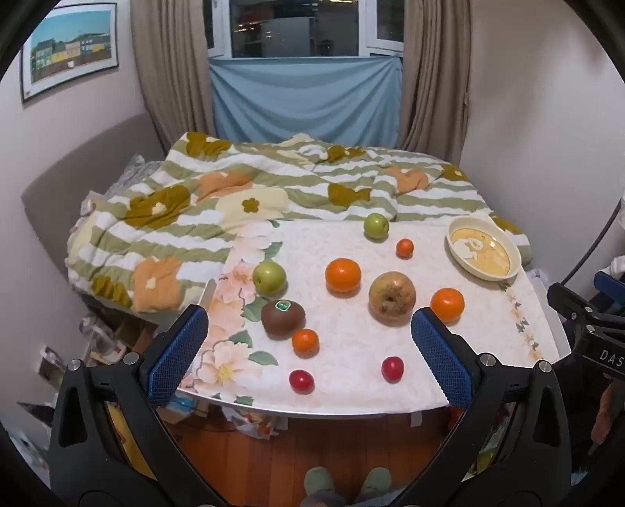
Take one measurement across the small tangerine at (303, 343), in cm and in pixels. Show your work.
True size ≈ 3.6 cm
Opposite edges: (291, 344), (319, 342)
Size in pixels = √((319 − 291)² + (344 − 342)²) = 28 px
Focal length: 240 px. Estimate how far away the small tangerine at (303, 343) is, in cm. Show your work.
Depth = focal length × true size ÷ size in pixels = 240 × 3.6 ÷ 28 = 30.9 cm
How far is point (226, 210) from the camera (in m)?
0.854
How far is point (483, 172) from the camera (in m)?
1.095
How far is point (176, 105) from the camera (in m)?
1.215
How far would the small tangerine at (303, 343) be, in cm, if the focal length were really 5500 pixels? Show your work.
Depth = focal length × true size ÷ size in pixels = 5500 × 3.6 ÷ 28 = 707.1 cm
